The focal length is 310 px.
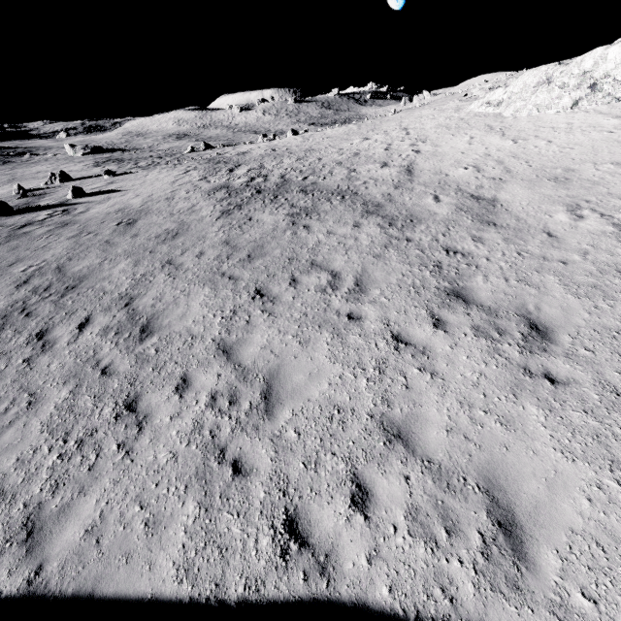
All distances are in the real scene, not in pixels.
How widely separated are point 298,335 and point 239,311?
192 centimetres

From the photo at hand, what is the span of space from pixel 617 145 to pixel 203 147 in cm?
5763

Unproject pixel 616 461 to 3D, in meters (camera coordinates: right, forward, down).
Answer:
(4.51, 4.57, 2.22)

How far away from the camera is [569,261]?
8.15m

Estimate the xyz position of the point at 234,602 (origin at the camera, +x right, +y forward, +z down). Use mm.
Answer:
(-958, 3904, 3666)

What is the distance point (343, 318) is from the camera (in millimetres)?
7672

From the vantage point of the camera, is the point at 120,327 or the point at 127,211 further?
the point at 127,211

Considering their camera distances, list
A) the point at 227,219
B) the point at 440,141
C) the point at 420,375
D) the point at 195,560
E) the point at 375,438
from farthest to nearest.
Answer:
1. the point at 440,141
2. the point at 227,219
3. the point at 420,375
4. the point at 375,438
5. the point at 195,560

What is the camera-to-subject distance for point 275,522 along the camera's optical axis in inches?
178

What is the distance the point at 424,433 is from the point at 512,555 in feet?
5.87

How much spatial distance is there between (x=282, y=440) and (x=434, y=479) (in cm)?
249

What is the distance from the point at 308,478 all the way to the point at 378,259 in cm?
663

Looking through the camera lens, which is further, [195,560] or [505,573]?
[195,560]

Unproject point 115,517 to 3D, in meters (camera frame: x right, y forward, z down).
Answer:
(-2.98, 4.75, 3.17)

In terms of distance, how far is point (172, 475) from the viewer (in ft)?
16.9

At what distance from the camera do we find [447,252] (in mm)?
9273

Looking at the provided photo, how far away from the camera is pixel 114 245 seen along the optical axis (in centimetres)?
1240

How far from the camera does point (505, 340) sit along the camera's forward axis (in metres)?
6.55

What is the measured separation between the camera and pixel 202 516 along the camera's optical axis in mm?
4672

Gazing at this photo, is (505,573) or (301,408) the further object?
(301,408)

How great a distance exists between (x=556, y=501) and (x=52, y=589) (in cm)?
695

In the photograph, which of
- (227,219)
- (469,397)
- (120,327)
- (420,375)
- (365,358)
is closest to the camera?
(469,397)

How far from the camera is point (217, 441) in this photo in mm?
5566
